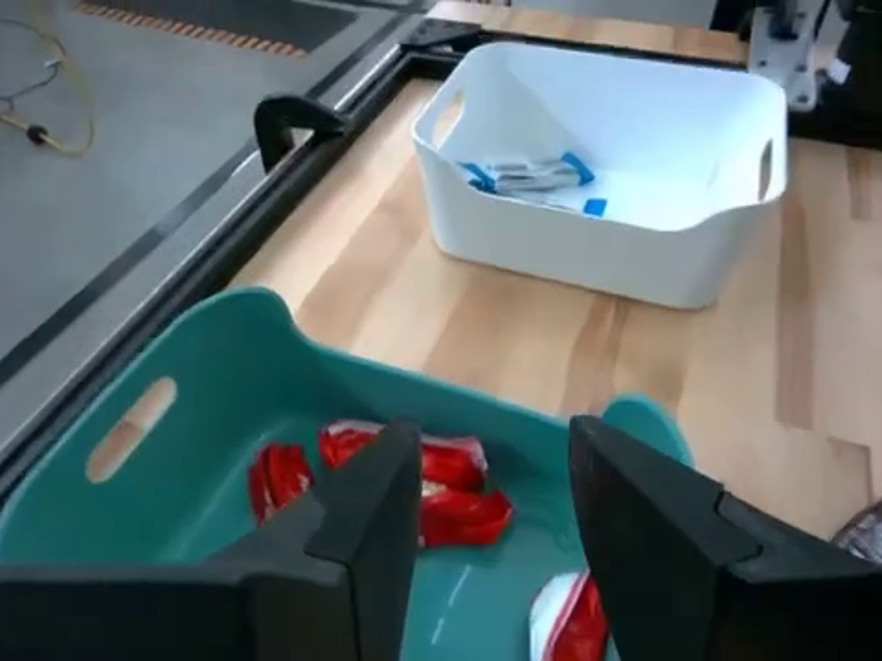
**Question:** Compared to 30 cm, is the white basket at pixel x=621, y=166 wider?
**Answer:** no

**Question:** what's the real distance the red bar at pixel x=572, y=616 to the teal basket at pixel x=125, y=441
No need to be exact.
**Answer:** approx. 18 cm

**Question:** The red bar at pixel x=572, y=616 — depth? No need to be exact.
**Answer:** approx. 21 cm

